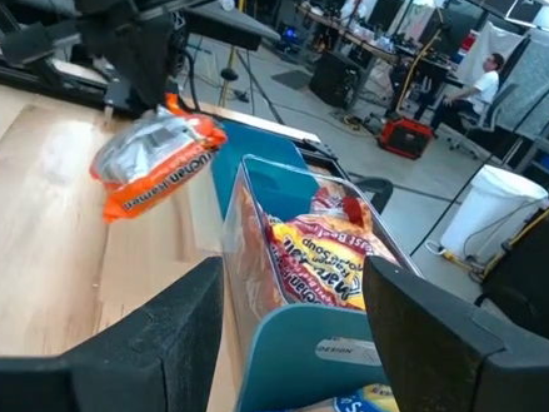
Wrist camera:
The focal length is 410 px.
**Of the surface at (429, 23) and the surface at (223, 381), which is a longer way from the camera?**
The surface at (429, 23).

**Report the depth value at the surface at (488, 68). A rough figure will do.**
4.3 m.

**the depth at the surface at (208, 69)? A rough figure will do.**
3.3 m.

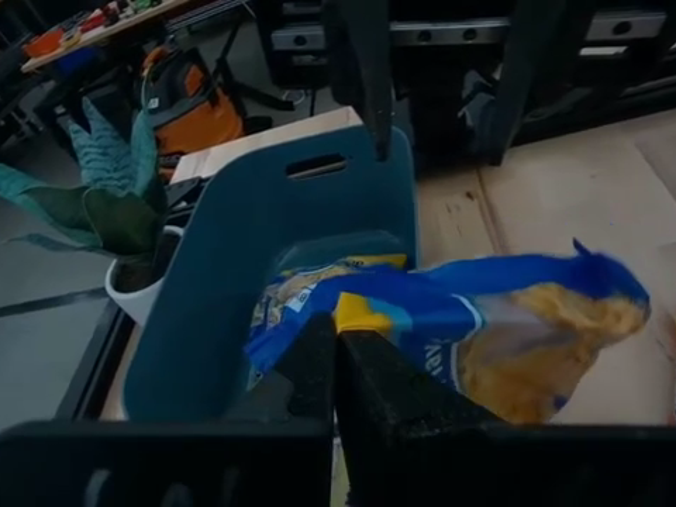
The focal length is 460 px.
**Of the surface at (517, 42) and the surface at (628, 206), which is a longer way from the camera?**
The surface at (628, 206).

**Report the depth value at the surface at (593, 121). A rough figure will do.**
0.5 m.

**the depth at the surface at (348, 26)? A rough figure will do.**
0.2 m.

